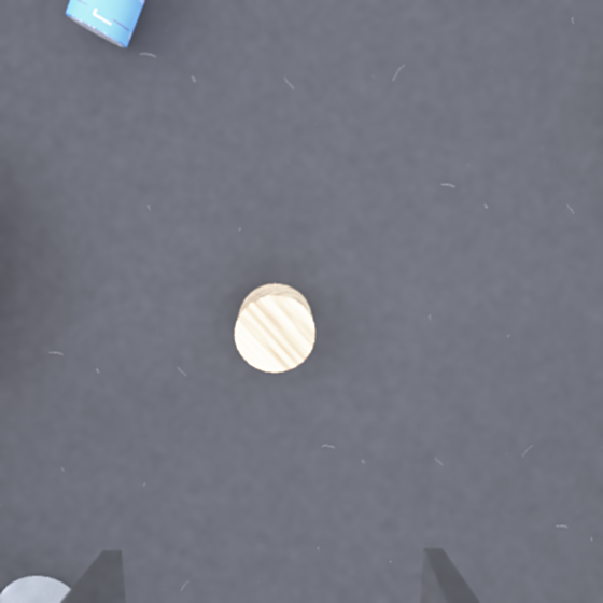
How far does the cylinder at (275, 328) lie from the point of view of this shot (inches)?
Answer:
Approximately 9.3 inches
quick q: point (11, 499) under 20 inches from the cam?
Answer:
Yep
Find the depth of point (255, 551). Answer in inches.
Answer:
Approximately 11.8 inches
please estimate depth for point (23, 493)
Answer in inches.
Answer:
Approximately 11.1 inches
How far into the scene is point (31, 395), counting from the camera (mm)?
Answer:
Approximately 268 millimeters
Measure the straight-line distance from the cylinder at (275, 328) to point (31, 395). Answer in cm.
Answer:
Approximately 14.4 centimeters
